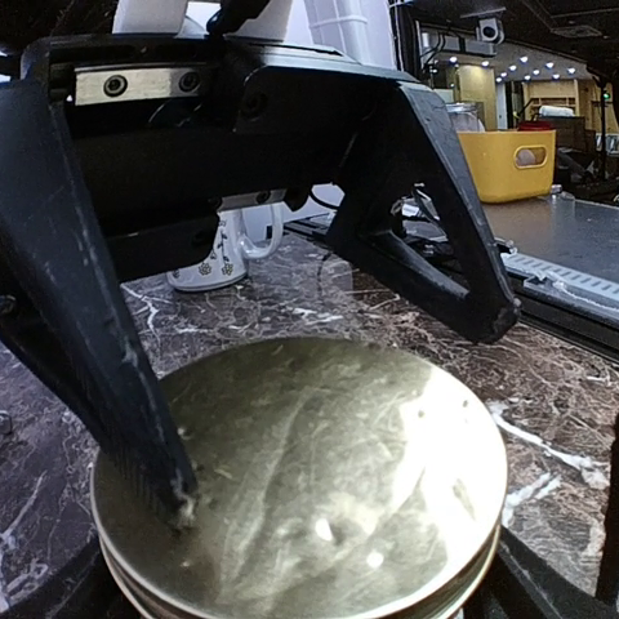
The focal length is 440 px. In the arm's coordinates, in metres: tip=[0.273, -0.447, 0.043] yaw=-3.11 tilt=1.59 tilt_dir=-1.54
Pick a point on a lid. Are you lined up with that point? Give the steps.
Lid: pixel (351, 470)
Spot straight below the gripper: (302, 546)
Gap right in the picture: about 0.011 m
Gap up in the picture: about -0.006 m (measured in the arm's xy plane; from this camera angle, the point appears above the landing spot)
Picture right, in the arm's axes = (cos(yaw), sin(yaw)) = (cos(-3.11), sin(-3.11)) = (-1.000, -0.032)
Picture up, in the arm's axes = (-sin(yaw), cos(yaw)) = (0.032, -1.000)
Move = gap right * picture right + gap up * picture up = 0.011 * (-1.000, -0.032) + (-0.006) * (0.032, -1.000) = (-0.011, 0.006) m
New position = tip + move = (0.273, -0.447) + (-0.011, 0.006) = (0.262, -0.441) m
Distance to move = sqrt((-0.011)^2 + 0.006^2) = 0.013 m
Lined up (within 0.02 m)? 0.013 < 0.02, so yes
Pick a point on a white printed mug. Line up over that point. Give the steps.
White printed mug: pixel (222, 267)
Spot straight below the gripper: (302, 546)
Gap right in the picture: about -0.075 m
Gap up in the picture: about 0.334 m
Picture right, in the arm's axes = (cos(yaw), sin(yaw)) = (cos(-3.11), sin(-3.11)) = (-1.000, -0.032)
Picture up, in the arm's axes = (-sin(yaw), cos(yaw)) = (0.032, -1.000)
Move = gap right * picture right + gap up * picture up = -0.075 * (-1.000, -0.032) + 0.334 * (0.032, -1.000) = (0.086, -0.332) m
New position = tip + move = (0.273, -0.447) + (0.086, -0.332) = (0.359, -0.779) m
Distance to move = sqrt(0.086^2 + (-0.332)^2) = 0.343 m
Lined up before moving (within 0.02 m)? 0.343 >= 0.02, so no
